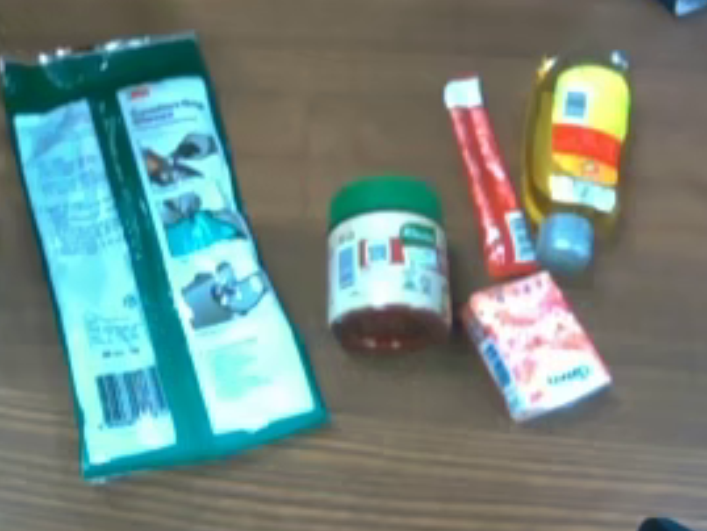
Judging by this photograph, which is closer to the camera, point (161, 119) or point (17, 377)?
point (17, 377)

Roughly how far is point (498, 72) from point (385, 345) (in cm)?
24.0

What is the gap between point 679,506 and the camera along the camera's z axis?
1.698 ft

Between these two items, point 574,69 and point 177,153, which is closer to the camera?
point 177,153

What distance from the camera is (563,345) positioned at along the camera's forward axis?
514mm

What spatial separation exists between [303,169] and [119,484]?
0.237 m

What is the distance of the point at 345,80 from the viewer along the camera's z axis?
2.006 feet

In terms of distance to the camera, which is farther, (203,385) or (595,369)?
(595,369)

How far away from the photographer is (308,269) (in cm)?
53.6

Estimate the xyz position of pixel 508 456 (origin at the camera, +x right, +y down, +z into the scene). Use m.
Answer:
(0.084, 0.108, 0.509)

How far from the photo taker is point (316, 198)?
561 millimetres

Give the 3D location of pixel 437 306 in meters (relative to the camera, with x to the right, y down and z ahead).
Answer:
(0.042, 0.022, 0.473)

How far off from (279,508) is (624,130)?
329mm

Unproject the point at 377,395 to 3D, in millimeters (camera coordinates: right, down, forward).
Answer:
(12, 75, 507)

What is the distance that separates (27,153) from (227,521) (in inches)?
10.28

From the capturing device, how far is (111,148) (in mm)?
526

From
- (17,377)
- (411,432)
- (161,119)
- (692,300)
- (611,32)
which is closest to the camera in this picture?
(17,377)

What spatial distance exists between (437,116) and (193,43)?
0.578 ft

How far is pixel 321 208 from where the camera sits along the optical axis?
1.831ft

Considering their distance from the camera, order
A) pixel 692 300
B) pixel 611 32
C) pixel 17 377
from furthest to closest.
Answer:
1. pixel 611 32
2. pixel 692 300
3. pixel 17 377

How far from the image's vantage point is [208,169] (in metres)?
0.530

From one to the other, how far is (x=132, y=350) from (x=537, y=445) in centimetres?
23.7

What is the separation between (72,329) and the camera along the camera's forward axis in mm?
469
